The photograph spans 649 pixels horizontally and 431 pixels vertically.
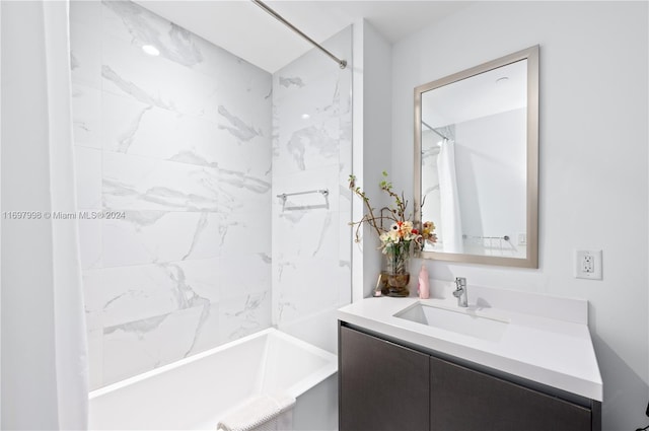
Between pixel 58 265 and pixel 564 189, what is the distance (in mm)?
1707

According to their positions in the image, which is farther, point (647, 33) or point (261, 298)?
point (261, 298)

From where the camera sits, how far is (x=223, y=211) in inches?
73.0

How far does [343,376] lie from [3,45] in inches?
59.3

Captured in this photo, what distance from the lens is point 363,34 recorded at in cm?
157

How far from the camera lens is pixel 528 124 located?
1.26m

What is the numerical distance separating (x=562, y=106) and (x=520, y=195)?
15.8 inches

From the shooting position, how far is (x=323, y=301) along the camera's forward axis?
69.7 inches

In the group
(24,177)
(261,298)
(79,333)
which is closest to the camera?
(24,177)

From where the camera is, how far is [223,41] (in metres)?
1.78

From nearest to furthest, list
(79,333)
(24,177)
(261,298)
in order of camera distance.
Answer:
(24,177) < (79,333) < (261,298)

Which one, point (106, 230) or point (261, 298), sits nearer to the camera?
point (106, 230)

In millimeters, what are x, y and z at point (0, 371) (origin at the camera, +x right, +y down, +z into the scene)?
(-546, 263, 467)

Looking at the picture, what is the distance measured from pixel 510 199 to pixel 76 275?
1.61 metres

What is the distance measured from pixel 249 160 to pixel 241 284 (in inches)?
34.8

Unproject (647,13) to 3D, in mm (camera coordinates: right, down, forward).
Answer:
(1201, -750, 1031)

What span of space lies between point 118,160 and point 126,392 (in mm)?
1158

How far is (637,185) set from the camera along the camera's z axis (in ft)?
3.42

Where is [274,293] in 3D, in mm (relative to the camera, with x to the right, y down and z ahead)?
(-383, 596, 2119)

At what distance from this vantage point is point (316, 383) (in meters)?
1.37

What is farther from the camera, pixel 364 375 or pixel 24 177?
pixel 364 375

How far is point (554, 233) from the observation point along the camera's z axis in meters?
1.21

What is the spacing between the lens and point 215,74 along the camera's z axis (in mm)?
1819
